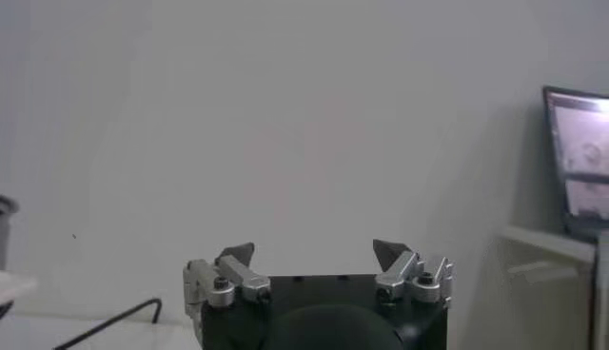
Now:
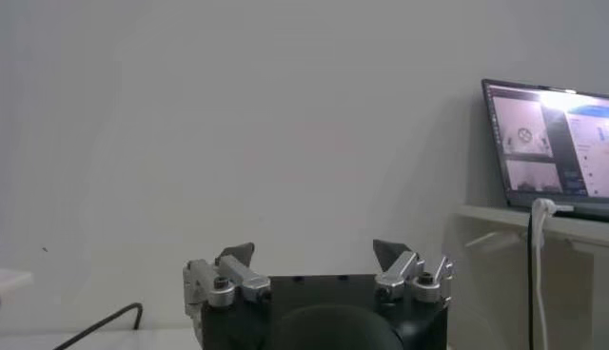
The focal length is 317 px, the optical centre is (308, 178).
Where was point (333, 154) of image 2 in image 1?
[368, 161]
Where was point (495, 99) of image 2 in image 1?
[557, 109]
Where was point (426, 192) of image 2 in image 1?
[468, 208]
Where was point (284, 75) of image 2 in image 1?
[322, 74]
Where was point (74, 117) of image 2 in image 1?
[109, 108]
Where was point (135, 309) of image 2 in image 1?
[154, 304]
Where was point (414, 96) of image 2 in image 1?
[462, 102]
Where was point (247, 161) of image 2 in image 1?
[277, 162]
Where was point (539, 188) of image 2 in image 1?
[605, 216]
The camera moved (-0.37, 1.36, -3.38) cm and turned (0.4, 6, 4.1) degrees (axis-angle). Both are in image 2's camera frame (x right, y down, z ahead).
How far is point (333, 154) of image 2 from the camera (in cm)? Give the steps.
Same point in image 1: (368, 161)
Lens distortion: small
With the camera's turn undone = (368, 161) rotated by (-0.4, -6, -4.1) degrees = (333, 160)
Parallax in y = 160 - 154 = 6 px, too small to triangulate
Estimated depth ~ 63.6 cm
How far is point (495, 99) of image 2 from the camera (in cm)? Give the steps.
Same point in image 1: (557, 109)
Lens distortion: small
With the camera's turn undone = (557, 109) rotated by (-0.4, -6, -4.1) degrees = (502, 101)
Parallax in x = 502 - 495 = 7 px, too small to triangulate
Estimated depth ~ 68.0 cm
